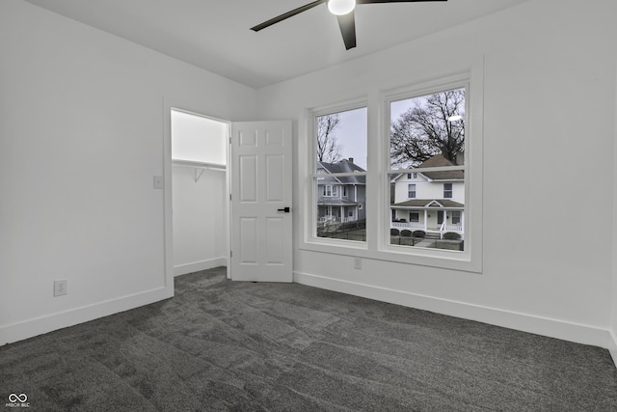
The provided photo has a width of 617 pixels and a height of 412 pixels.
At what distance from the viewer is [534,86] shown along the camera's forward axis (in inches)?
98.3

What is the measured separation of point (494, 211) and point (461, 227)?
38 cm

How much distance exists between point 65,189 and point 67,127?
21.7 inches

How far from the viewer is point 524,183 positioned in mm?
2553

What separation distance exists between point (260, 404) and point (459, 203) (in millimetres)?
2486

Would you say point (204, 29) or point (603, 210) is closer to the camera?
point (603, 210)

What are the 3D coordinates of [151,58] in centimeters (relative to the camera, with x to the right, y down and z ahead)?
(-170, -160, 330)

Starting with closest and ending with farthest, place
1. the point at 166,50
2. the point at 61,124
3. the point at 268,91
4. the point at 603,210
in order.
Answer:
the point at 603,210 < the point at 61,124 < the point at 166,50 < the point at 268,91

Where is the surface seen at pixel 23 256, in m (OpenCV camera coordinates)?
(-2.32, 0.41, 2.48)

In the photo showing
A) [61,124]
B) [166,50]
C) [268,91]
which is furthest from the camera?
[268,91]

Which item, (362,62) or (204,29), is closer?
(204,29)

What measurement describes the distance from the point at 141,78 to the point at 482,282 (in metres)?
3.94

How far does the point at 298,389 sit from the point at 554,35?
127 inches

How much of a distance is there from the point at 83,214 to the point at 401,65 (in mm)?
3454

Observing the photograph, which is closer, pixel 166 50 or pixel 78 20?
pixel 78 20

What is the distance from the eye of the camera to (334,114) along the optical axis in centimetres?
394

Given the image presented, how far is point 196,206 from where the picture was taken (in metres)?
4.62

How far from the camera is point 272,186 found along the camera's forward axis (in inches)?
162

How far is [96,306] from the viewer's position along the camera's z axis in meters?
2.88

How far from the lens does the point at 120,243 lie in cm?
308

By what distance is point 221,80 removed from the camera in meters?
4.04

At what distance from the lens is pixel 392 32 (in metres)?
2.95

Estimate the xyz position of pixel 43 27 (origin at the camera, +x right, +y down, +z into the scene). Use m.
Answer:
(-2.24, -1.51, 2.57)
